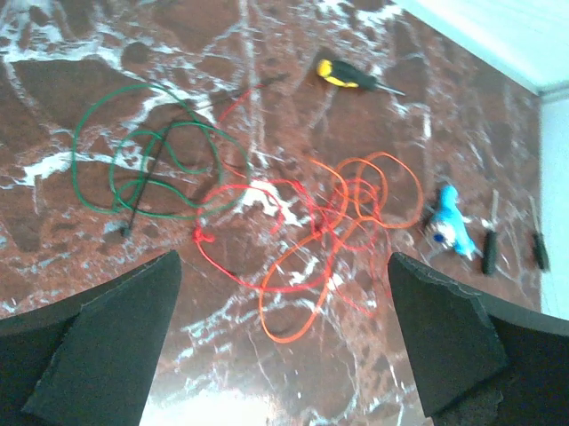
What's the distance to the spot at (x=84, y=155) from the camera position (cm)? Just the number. 25.8
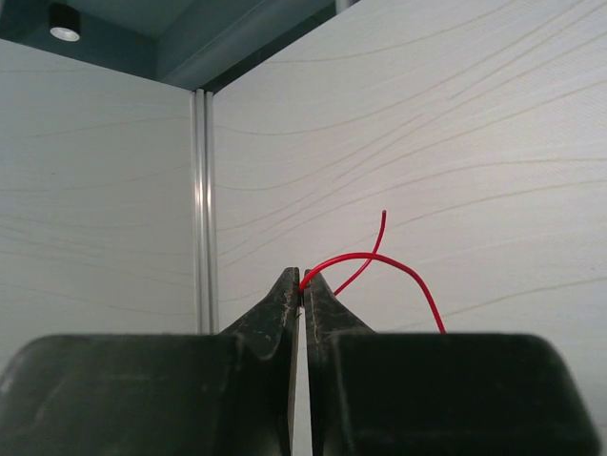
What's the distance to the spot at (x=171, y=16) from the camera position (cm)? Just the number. 385.7
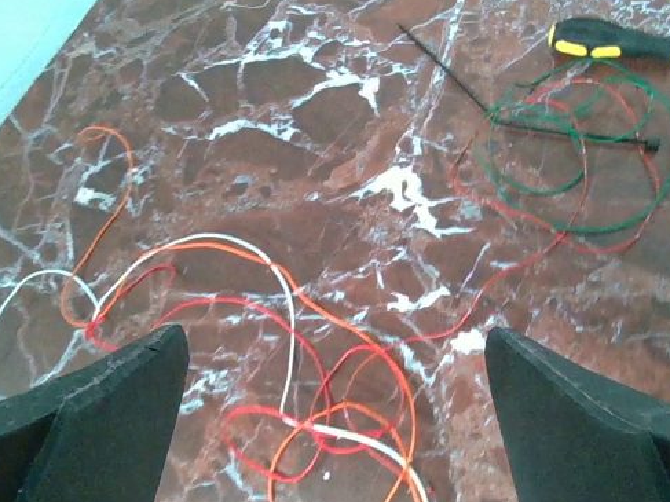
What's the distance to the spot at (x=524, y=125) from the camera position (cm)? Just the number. 38.4
